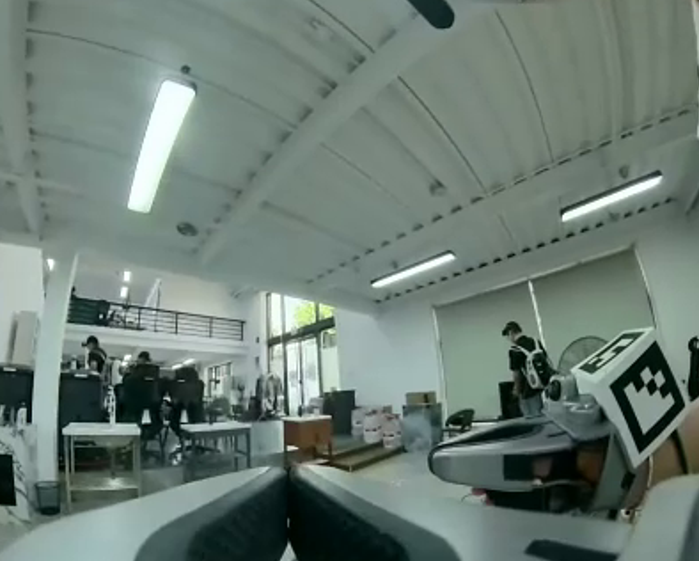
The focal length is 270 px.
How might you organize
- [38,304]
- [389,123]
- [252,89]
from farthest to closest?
[38,304], [389,123], [252,89]

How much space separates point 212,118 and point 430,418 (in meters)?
4.899

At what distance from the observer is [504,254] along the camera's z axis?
4559 millimetres

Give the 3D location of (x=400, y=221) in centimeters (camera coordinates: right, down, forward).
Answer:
(62.2, -73.0, 339.4)

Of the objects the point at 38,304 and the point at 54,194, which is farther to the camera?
the point at 38,304

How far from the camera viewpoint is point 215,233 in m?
2.894

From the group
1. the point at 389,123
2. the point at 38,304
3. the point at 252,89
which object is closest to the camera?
the point at 252,89

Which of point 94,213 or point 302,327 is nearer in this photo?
point 94,213

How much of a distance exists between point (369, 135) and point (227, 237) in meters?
1.769

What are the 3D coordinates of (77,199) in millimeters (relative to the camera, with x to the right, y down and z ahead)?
(-2642, -991, 1875)

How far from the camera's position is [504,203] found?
305.1cm

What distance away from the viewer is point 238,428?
2.502 meters

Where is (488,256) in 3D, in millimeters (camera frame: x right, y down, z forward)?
(2365, -455, 4571)

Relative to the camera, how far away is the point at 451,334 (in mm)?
5248

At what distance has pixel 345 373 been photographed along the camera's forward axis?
602.9 centimetres

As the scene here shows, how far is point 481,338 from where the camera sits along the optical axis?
492.7 centimetres

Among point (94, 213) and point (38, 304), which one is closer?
point (94, 213)

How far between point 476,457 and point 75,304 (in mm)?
9180

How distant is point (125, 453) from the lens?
6.676 ft

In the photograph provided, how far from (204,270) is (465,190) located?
3369mm

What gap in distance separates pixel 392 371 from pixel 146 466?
476.2 cm

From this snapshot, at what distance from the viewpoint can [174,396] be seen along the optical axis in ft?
8.465

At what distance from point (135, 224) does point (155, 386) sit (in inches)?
75.87
